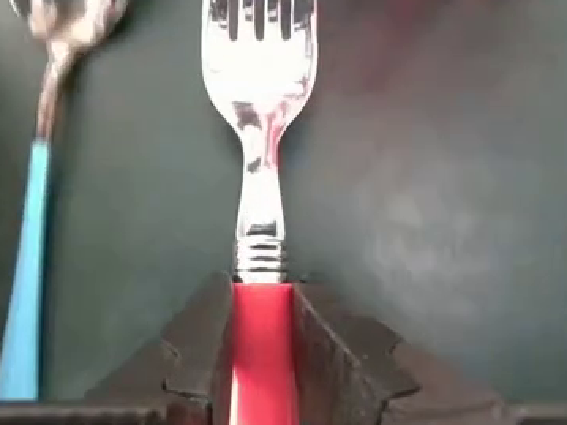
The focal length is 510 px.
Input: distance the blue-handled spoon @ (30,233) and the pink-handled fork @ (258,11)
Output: Approximately 8.3 centimeters.
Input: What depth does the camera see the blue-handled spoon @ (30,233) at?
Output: Approximately 13.2 centimeters.
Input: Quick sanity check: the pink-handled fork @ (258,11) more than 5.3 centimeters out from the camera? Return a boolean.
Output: True
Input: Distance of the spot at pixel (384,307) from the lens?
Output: Approximately 13.0 centimeters.
